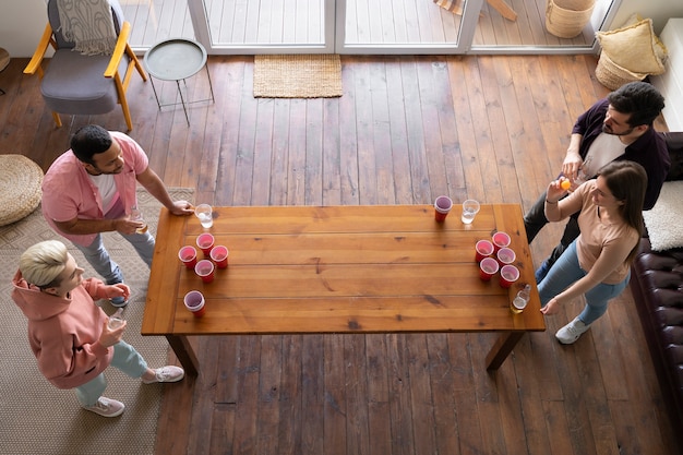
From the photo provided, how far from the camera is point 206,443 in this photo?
2.82 metres

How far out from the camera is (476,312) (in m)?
2.45

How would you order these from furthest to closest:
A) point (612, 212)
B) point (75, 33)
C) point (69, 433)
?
point (75, 33), point (69, 433), point (612, 212)

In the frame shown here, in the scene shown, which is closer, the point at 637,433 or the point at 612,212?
the point at 612,212

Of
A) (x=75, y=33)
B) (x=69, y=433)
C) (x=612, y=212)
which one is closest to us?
(x=612, y=212)

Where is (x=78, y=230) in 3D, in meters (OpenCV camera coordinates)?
(-1.25, 0.02, 2.52)

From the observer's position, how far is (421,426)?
9.46 feet

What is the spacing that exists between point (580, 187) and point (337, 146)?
1999mm

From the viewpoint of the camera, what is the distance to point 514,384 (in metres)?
3.01

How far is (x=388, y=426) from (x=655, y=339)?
1.56m

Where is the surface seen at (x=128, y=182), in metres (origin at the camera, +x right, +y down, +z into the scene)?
(-1.04, -0.22, 2.58)

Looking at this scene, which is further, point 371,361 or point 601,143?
point 371,361

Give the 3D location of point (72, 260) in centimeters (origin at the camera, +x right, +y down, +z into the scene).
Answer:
(-106, 13, 209)

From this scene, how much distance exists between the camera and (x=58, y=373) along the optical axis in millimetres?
2133

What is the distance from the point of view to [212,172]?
3.90 meters

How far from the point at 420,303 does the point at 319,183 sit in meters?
1.62

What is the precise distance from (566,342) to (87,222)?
2691 mm

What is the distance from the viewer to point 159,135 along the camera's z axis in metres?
4.10

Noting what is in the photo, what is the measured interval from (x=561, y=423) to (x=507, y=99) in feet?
8.47

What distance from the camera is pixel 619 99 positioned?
2.29 meters

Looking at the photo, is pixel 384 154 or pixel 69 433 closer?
pixel 69 433

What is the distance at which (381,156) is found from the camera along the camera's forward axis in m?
4.01

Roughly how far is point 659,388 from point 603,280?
1.03 metres
